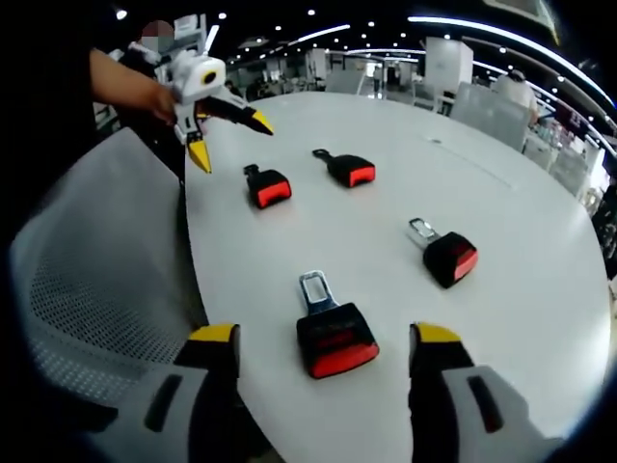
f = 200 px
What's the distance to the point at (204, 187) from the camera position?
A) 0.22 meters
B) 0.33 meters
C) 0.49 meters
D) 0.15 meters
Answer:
B) 0.33 meters
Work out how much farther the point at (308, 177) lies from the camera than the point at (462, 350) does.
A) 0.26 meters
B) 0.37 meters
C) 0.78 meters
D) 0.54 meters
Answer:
A) 0.26 meters
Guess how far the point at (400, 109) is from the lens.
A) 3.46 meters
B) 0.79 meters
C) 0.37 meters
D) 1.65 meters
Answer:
B) 0.79 meters
